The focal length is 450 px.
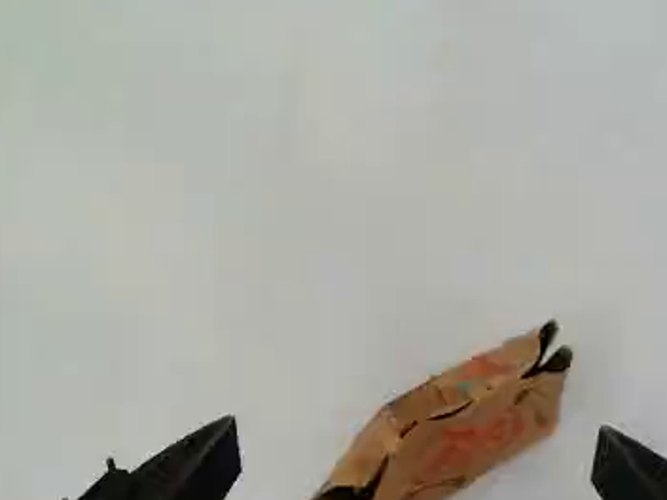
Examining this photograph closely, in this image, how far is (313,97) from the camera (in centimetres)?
110.0

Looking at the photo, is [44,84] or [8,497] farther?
[44,84]

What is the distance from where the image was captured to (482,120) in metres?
0.989

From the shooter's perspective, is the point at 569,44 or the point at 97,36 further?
the point at 97,36

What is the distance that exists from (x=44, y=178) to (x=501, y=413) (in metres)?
1.126

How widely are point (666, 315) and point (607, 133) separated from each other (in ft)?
1.300

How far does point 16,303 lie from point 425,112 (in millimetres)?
970

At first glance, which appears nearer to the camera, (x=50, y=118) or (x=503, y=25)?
(x=503, y=25)

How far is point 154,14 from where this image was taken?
1.272m

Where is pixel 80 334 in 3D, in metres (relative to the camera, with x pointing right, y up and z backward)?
(-0.522, -0.184, -1.034)

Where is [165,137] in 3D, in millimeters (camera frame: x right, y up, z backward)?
(-362, 238, -1150)

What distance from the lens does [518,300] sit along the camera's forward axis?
0.840 metres

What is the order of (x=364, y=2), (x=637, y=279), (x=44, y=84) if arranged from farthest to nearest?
(x=44, y=84), (x=364, y=2), (x=637, y=279)

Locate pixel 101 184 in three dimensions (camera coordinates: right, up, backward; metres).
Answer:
(-0.502, 0.132, -1.146)

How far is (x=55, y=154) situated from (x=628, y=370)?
1.313 metres

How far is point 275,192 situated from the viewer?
1.043 m

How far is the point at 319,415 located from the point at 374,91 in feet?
2.312

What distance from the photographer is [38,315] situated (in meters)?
1.072

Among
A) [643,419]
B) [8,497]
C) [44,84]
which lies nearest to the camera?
[643,419]

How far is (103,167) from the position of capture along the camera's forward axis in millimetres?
1160

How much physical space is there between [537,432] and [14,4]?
1586 millimetres

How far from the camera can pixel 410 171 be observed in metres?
0.987

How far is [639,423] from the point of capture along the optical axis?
703 mm
